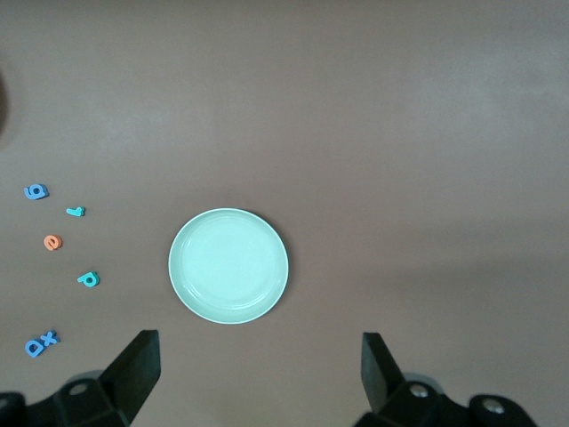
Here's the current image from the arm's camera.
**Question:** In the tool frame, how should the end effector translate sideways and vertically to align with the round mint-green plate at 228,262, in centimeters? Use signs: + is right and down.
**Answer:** [-9, 7]

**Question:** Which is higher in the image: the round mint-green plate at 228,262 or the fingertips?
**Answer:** the round mint-green plate at 228,262

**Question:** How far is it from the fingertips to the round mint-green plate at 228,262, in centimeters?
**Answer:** 43

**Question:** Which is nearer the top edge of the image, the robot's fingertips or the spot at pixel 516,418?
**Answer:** the robot's fingertips

